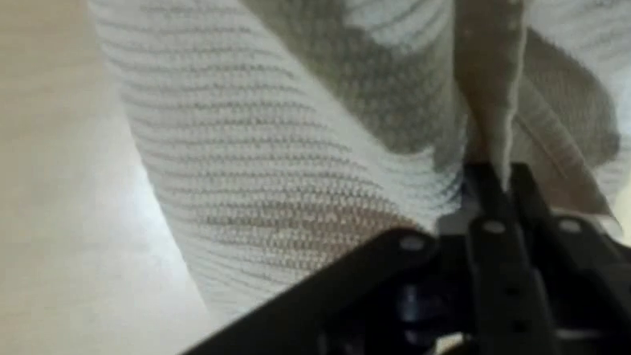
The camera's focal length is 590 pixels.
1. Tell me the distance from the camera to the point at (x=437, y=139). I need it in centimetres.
16
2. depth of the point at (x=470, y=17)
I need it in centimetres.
16
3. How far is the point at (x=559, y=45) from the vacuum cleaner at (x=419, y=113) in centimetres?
not in frame
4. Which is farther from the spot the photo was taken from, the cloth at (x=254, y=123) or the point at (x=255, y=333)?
cloth at (x=254, y=123)
